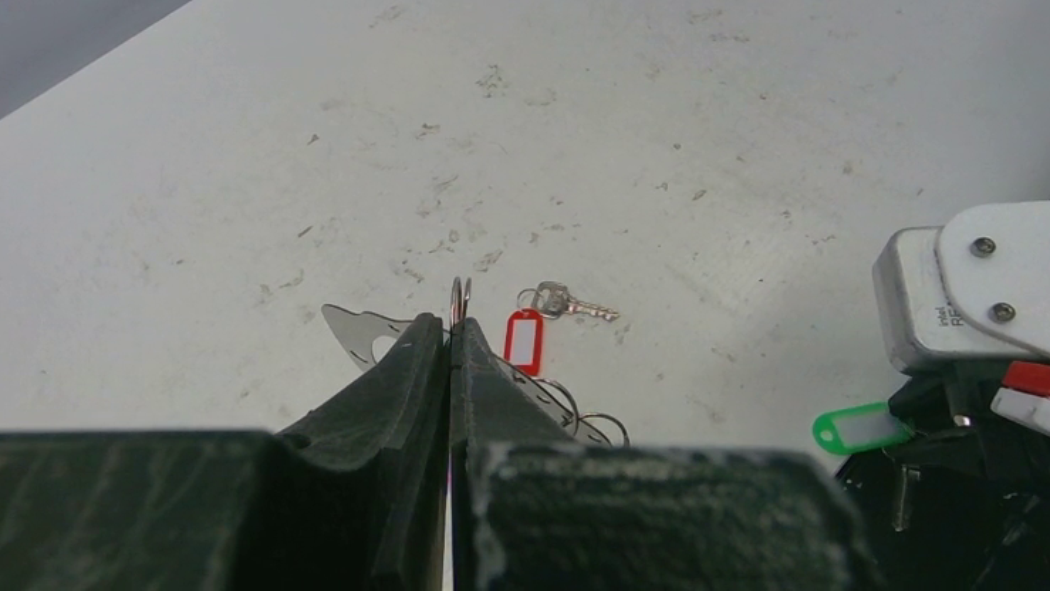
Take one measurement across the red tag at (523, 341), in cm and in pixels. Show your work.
True size ≈ 3.9 cm
Opposite edges: (522, 370), (525, 308)
Size in pixels = sqrt((525 - 522)^2 + (370 - 308)^2) = 62 px
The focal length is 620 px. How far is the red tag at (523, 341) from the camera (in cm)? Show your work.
Depth = focal length * true size / size in pixels = 620 * 3.9 / 62 = 39.0 cm
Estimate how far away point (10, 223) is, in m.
0.507
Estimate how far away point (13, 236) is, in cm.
49.8
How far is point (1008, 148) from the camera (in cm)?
38.8
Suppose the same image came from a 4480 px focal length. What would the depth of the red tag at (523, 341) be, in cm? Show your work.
Depth = focal length * true size / size in pixels = 4480 * 3.9 / 62 = 281.8 cm
